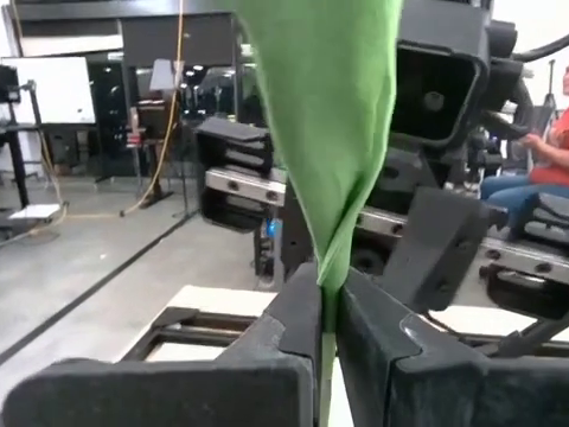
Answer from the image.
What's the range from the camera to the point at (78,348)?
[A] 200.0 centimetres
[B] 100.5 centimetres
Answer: A
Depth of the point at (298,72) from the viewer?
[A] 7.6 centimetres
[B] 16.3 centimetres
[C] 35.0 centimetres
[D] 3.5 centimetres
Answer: A
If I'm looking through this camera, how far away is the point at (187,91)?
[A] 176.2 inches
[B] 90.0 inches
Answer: A
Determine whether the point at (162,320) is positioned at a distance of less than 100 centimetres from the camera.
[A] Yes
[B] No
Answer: A
